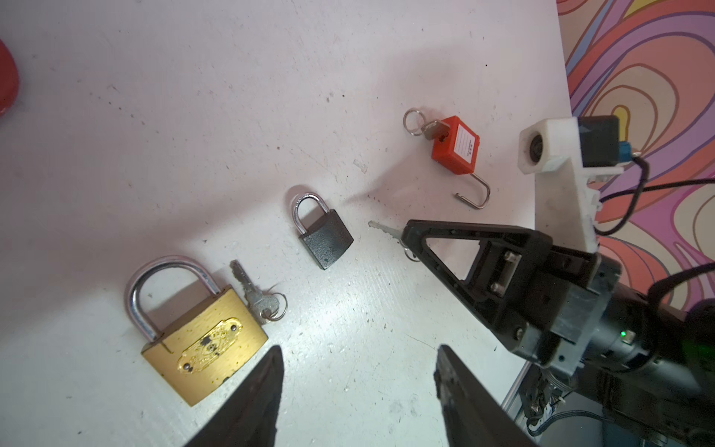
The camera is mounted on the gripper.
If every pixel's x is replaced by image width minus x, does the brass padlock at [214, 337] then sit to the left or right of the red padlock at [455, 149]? Right
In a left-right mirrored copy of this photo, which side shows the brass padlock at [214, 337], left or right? Right
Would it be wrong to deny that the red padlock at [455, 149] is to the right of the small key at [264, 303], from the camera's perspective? Yes
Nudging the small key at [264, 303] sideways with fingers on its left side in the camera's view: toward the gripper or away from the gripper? Toward the gripper
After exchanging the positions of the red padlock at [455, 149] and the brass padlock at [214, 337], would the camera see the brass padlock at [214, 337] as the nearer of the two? No
